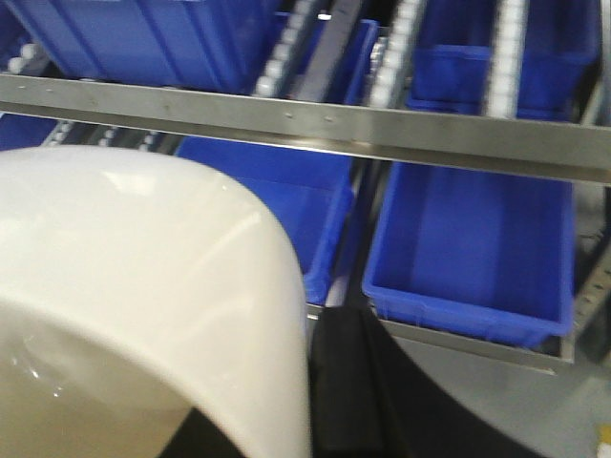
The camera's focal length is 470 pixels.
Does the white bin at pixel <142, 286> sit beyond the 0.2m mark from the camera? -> No
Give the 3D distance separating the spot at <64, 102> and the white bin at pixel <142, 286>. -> Roughly 0.797m
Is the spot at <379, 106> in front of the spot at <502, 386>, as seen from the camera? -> Yes
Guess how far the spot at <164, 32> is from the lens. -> Roughly 0.645m
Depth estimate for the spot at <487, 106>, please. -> Roughly 0.596m
